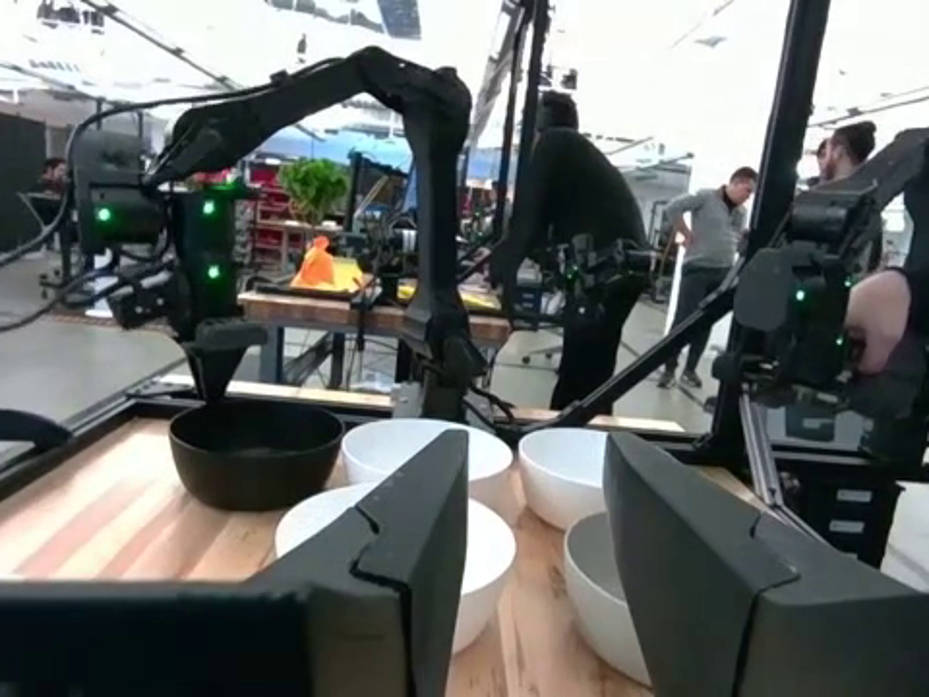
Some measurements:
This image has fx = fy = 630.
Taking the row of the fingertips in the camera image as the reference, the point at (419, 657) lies below it.
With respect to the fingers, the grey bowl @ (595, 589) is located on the right.
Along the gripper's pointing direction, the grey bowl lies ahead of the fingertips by 214 millimeters.
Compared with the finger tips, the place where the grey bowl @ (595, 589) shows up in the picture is lower.
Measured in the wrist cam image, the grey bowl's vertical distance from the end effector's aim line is 211 millimeters down.
